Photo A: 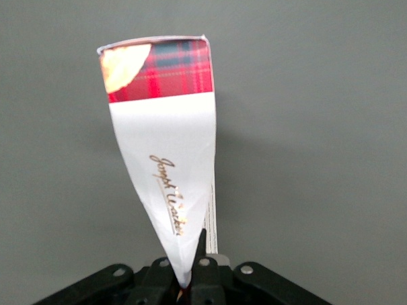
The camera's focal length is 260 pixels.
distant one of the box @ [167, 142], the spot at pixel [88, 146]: The spot at pixel [88, 146].
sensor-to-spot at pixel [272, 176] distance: 29.0 cm.
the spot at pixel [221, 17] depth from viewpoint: 24.8 cm.
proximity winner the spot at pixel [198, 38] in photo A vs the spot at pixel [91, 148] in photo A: The spot at pixel [198, 38] in photo A.
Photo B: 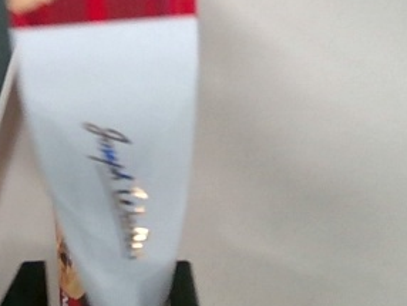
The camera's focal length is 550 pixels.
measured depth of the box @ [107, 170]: 12.0 cm.
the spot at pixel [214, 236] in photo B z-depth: 23.4 cm.
